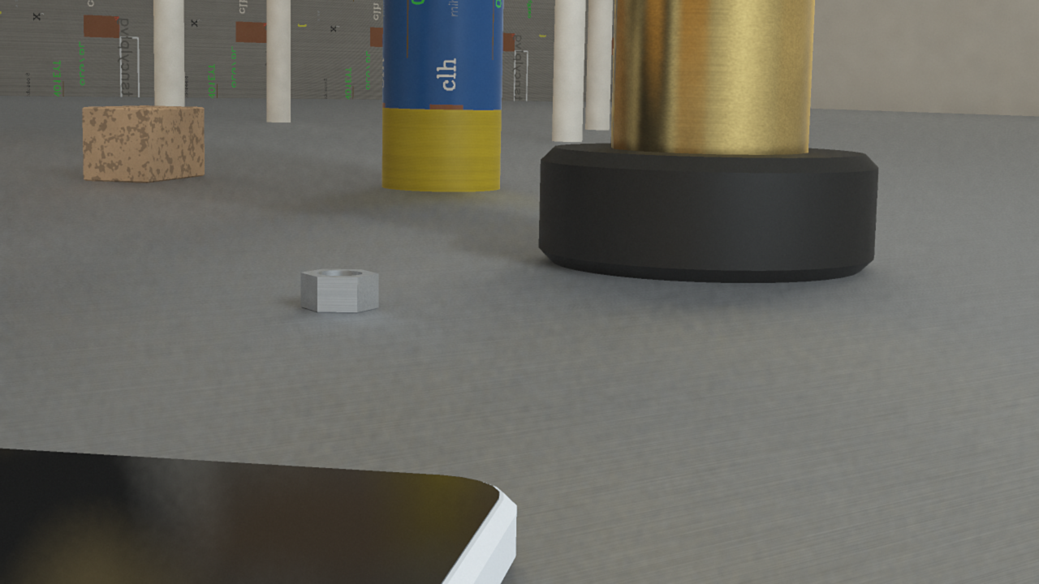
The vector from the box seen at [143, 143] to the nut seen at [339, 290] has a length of 45.1 centimeters.
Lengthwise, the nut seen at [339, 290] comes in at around 1.8 centimeters.
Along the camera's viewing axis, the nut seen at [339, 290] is 36.8 centimeters out.
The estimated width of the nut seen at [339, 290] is 1.0 centimeters.
